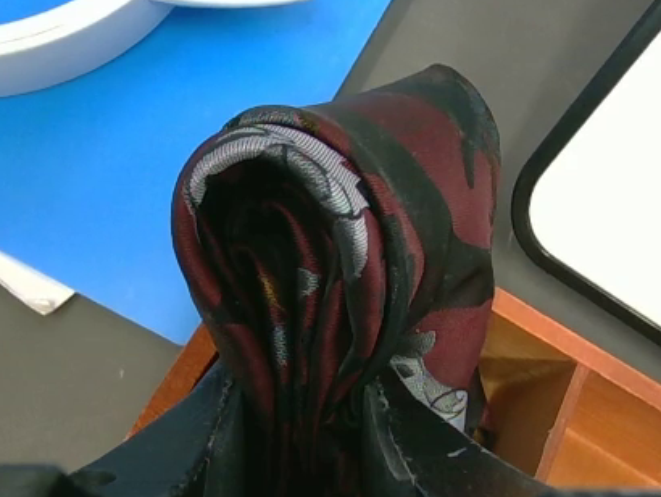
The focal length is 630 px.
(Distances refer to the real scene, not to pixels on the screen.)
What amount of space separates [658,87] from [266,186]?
124 mm

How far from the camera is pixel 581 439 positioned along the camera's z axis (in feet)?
0.634

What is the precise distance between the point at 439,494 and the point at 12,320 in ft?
0.519

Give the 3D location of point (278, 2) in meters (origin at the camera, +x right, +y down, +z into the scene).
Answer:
(-0.017, -0.079, 0.205)

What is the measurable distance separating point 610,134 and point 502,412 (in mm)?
86

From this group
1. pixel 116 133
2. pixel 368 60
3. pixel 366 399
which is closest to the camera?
pixel 366 399

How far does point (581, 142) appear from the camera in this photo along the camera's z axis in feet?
0.621

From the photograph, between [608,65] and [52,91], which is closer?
[608,65]

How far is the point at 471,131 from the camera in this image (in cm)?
15.4

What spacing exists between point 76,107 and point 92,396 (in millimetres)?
94

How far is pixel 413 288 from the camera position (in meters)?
0.115

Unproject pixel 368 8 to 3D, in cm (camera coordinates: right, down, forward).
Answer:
(1.4, -8.9, 23.8)

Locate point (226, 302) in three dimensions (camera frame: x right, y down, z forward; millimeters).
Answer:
(-18, 9, 109)

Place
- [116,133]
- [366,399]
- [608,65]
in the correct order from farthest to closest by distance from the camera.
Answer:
1. [116,133]
2. [608,65]
3. [366,399]

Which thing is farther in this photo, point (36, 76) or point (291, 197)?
point (36, 76)

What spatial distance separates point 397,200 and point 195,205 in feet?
0.115

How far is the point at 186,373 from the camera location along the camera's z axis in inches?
5.86

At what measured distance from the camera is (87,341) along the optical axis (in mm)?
183

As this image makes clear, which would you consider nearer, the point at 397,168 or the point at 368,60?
the point at 397,168

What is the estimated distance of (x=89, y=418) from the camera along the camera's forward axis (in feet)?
0.577

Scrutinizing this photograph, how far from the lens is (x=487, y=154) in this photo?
158mm

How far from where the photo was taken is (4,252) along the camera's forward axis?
0.609 ft

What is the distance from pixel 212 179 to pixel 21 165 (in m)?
0.118
